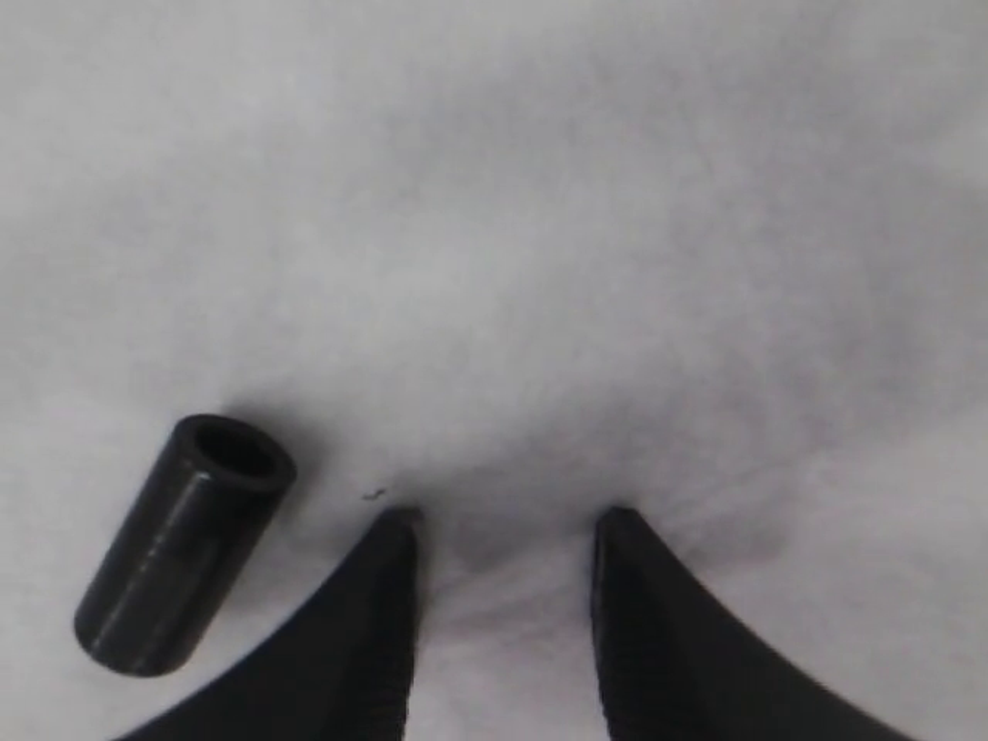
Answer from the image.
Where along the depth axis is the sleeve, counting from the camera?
10 centimeters
